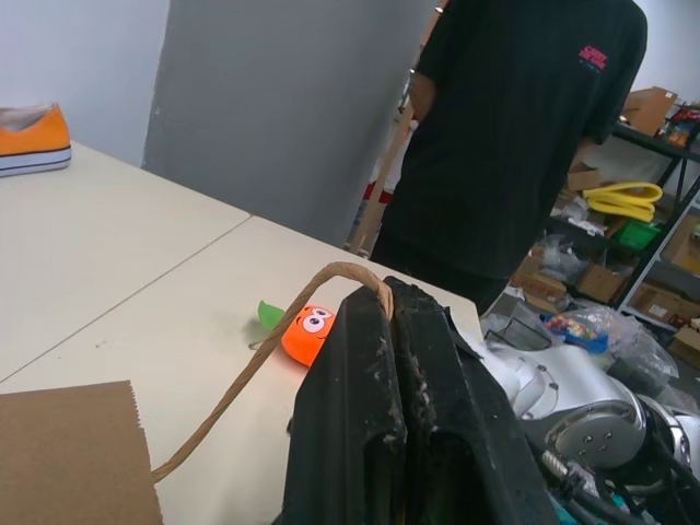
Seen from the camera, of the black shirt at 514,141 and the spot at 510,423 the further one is the black shirt at 514,141.
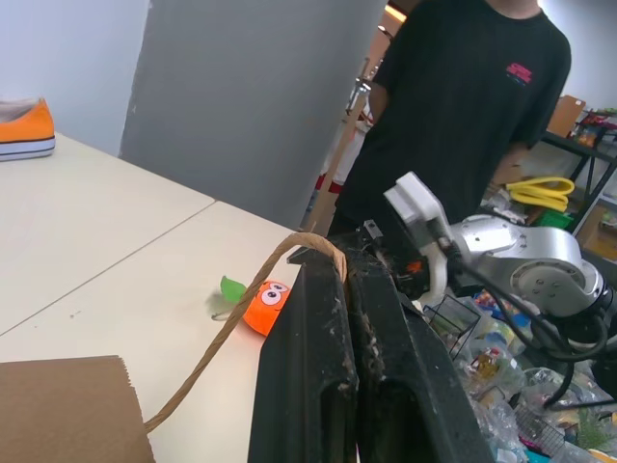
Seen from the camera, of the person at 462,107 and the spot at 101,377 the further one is the person at 462,107.
